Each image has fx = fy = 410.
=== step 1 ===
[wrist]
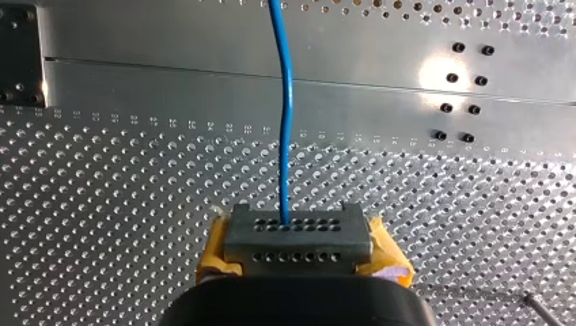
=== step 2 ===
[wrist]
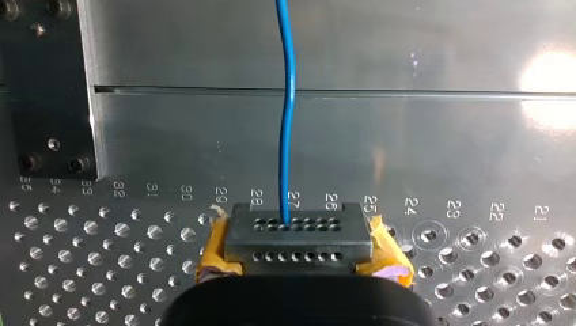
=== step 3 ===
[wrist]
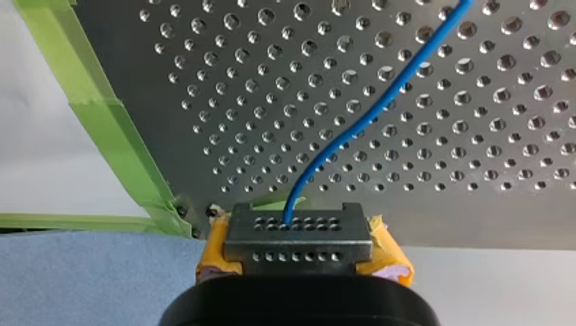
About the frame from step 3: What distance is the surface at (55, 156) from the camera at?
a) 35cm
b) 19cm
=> a)
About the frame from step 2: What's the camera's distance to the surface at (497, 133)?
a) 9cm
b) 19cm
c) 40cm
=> b)
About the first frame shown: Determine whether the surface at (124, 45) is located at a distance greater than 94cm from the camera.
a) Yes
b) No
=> b)
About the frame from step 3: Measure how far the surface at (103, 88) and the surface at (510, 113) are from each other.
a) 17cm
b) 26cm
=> b)
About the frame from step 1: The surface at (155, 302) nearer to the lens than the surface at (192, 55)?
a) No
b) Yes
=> a)
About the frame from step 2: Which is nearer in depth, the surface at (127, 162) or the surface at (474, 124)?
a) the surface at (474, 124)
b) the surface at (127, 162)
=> a)
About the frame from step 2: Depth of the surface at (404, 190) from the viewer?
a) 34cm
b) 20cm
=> b)
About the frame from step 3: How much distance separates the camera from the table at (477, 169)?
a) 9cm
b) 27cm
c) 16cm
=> b)
